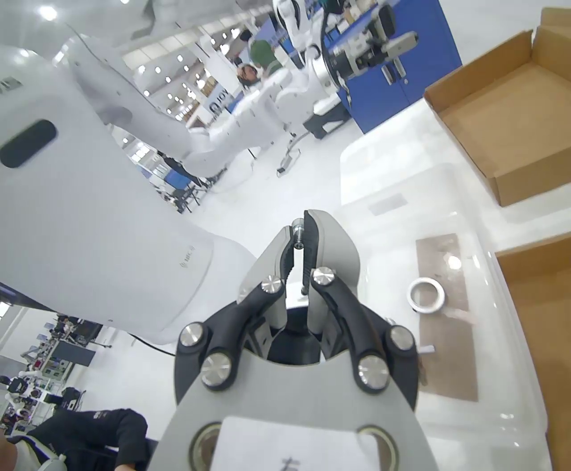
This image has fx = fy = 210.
Operator: Which has the larger depth value, the spot at pixel (284, 193) or the bolt at pixel (298, 236)? Return JSON.
Robot: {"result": "spot at pixel (284, 193)"}
Operator: Camera-to-spot at pixel (97, 397) range? In inches, please. Return JSON.
Robot: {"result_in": 94.7}
Operator: If I'm looking through this camera, how far away is the spot at pixel (490, 225)? In inches, please. Return JSON.
Robot: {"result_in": 11.7}
Operator: How far off is the spot at pixel (527, 342) from whoever took this picture? In inches, please. Return JSON.
Robot: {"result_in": 8.1}
